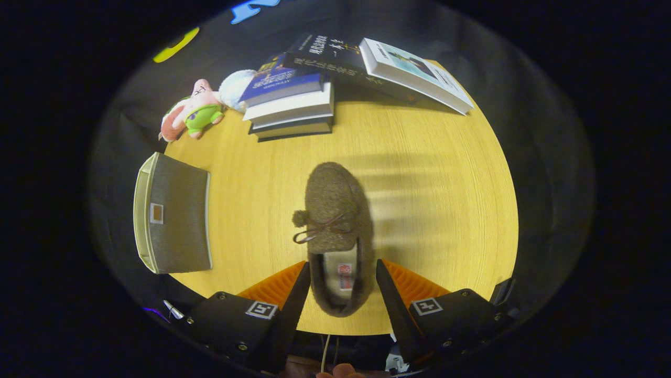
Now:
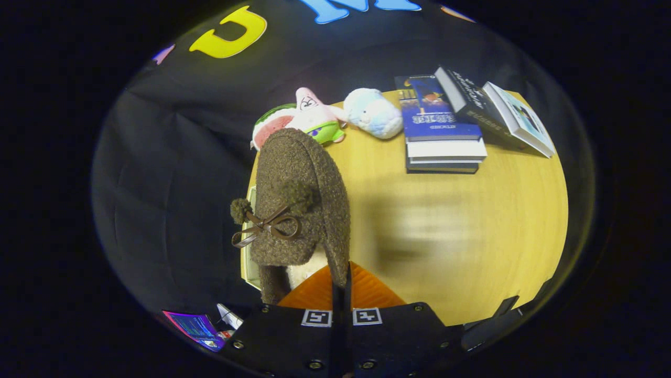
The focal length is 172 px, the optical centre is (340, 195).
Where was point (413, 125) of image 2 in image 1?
[250, 90]
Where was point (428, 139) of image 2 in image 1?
[264, 101]
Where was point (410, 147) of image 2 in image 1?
[247, 113]
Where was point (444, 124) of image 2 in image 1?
[279, 81]
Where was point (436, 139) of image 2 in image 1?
[272, 98]
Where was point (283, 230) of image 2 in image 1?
moved
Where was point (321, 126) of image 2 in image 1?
[198, 110]
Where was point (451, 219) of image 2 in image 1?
[296, 188]
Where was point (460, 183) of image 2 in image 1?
[311, 146]
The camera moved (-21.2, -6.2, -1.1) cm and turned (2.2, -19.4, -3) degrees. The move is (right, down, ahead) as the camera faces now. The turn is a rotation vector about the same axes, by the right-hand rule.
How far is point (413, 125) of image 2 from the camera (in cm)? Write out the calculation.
Same point in image 1: (250, 90)
Lens distortion: too large to triangulate
Depth ≈ 29.1 cm
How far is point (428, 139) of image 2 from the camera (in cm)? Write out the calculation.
Same point in image 1: (264, 101)
Lens distortion: too large to triangulate
Depth ≈ 28.9 cm
